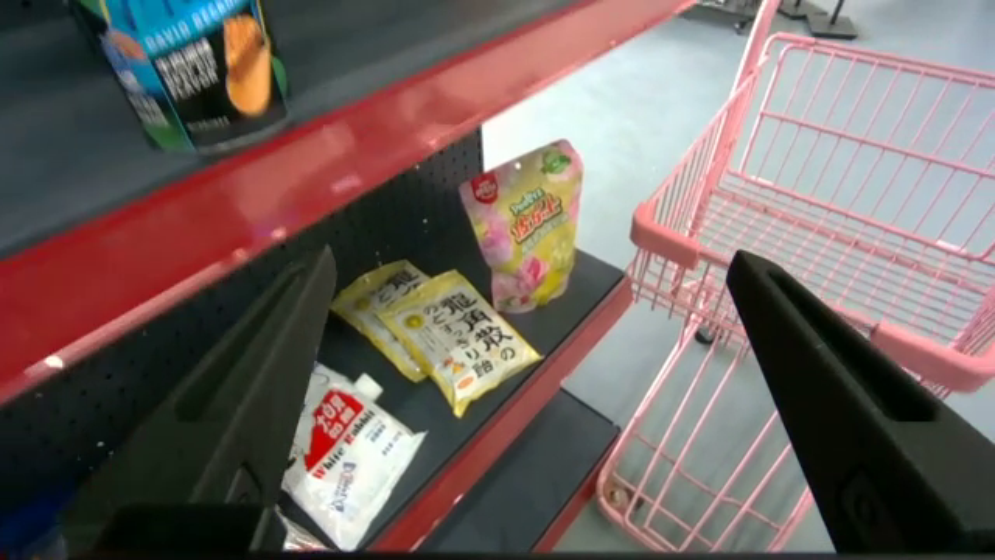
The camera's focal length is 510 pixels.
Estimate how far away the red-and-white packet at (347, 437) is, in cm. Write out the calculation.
Physical size ≈ 14.7 cm
Edges: (303, 510), (378, 388)
Size in the image = sqrt((378 - 303)^2 + (510 - 388)^2) = 143 px
Distance from the camera = focal length * physical size / size in the image = 510 * 14.7 / 143 = 52.4 cm
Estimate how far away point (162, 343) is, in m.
0.552
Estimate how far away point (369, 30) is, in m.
0.307
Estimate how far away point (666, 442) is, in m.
1.074
